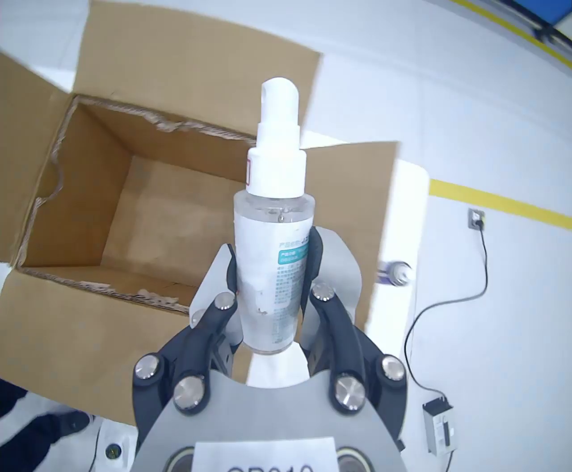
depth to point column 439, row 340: 105.6 cm
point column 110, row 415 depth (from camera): 20.9 cm
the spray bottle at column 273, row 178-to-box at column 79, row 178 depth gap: 22.2 cm
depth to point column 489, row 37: 135.5 cm
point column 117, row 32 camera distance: 24.2 cm
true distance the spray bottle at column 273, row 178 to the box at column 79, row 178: 37.3 cm
